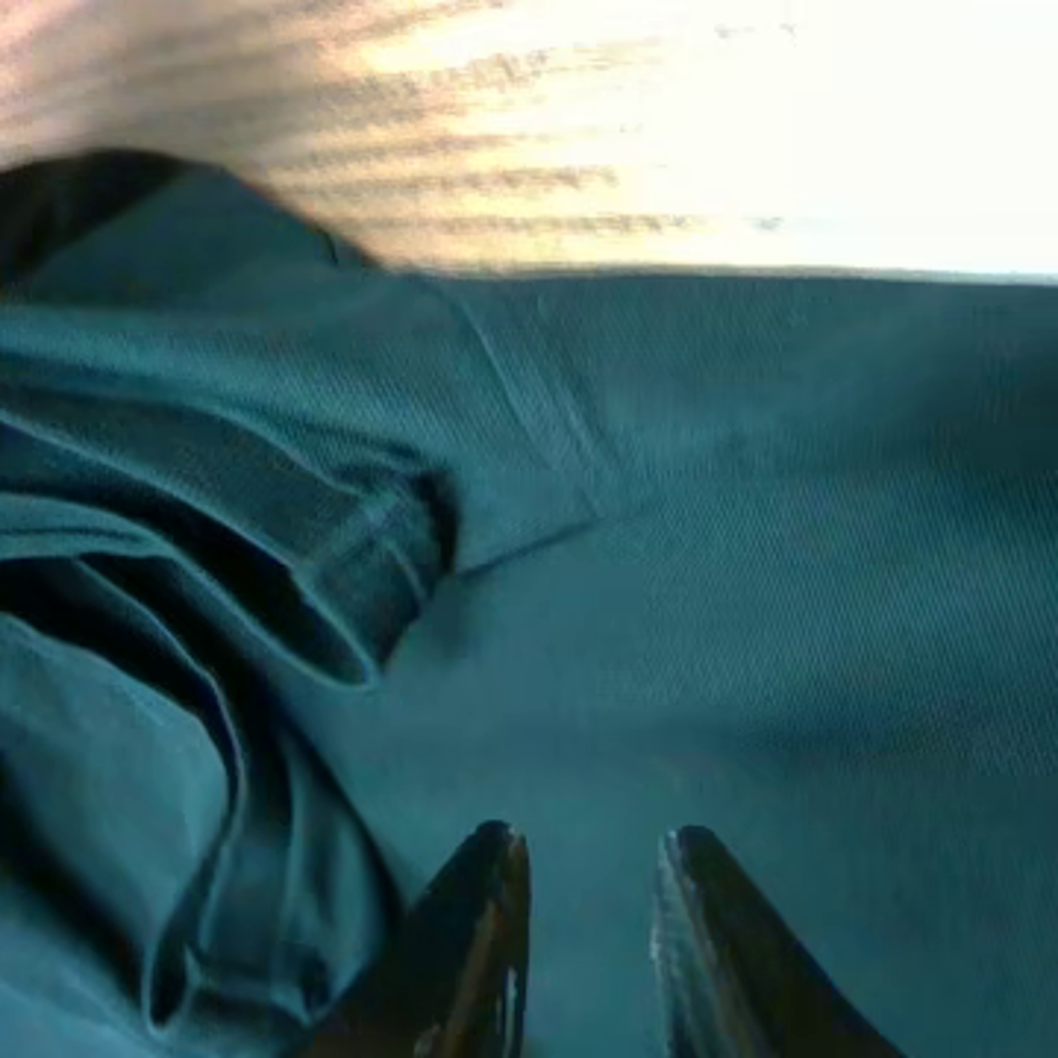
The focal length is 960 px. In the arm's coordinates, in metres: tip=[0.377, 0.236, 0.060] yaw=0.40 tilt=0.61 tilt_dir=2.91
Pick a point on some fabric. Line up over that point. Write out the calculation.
Fabric: at (985, 589)
Spot straight below the gripper: (794, 712)
Gap right in the image ≈ 0.028 m
Gap up in the image ≈ 0.023 m
Image right, in the arm's axes = (cos(yaw), sin(yaw)) = (cos(0.40), sin(0.40)) = (0.921, 0.389)
Image up, in the arm's axes = (-sin(yaw), cos(yaw)) = (-0.389, 0.921)
Move = gap right × image right + gap up × image up = 0.028 × (0.921, 0.389) + 0.023 × (-0.389, 0.921) = (0.017, 0.032) m
New position = tip + move = (0.377, 0.236) + (0.017, 0.032) = (0.394, 0.268) m
Distance to move = √(0.017² + 0.032²) = 0.036 m
Lined up before the move (within 0.02 m)? 0.036 ≥ 0.02, so no
